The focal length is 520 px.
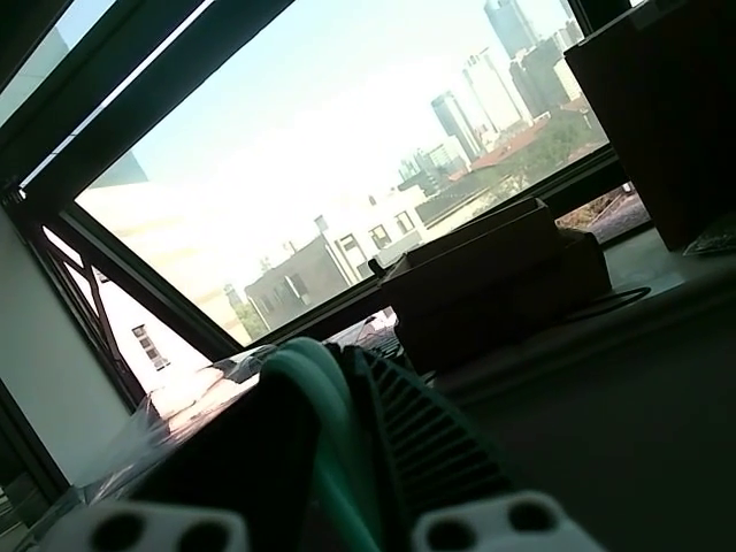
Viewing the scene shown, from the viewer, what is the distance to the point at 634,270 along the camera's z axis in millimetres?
445

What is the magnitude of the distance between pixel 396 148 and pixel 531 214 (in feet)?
1.399

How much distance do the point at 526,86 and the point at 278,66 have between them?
0.362 meters

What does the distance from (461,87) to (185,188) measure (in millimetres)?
478

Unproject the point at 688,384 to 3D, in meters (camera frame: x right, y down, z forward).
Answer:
(0.231, 0.084, 0.376)

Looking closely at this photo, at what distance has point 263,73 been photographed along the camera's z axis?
0.790 metres

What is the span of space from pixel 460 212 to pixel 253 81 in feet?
1.232

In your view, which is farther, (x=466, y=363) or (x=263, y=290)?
(x=263, y=290)

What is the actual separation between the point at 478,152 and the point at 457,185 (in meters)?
0.059

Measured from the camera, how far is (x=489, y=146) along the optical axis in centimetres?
77.1

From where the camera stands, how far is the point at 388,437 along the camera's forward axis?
0.323 feet

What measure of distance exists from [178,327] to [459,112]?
0.596m

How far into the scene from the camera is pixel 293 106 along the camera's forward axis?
31.65 inches

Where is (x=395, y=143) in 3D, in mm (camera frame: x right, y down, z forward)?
(45, -189, 798)

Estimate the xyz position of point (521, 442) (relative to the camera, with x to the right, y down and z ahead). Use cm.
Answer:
(12.7, 14.3, 42.8)

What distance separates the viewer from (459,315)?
1.426ft

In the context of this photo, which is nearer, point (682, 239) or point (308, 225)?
point (682, 239)

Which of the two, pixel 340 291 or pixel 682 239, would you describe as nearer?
pixel 682 239

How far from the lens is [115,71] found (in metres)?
0.723

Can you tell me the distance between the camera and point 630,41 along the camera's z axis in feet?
1.294

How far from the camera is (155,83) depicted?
0.744 meters
